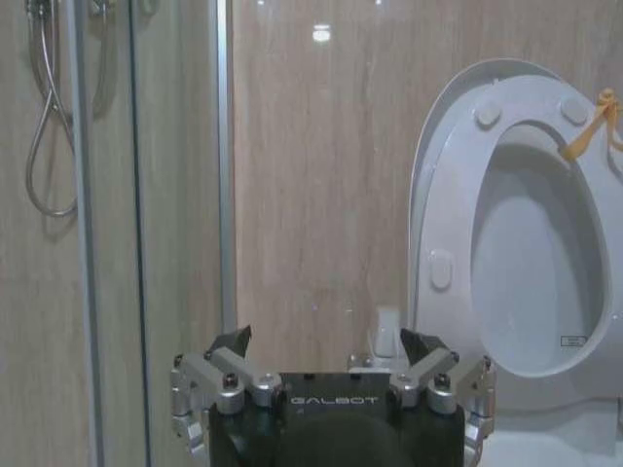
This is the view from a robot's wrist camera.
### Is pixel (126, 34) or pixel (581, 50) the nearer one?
pixel (126, 34)

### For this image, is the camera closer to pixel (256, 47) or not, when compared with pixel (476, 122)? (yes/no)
no

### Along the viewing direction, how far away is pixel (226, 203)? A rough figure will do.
847 mm

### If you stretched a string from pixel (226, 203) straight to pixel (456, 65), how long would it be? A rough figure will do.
657 mm

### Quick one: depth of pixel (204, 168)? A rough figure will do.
748 mm

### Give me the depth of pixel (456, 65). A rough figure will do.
804 mm

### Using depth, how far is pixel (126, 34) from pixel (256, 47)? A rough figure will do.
424 mm

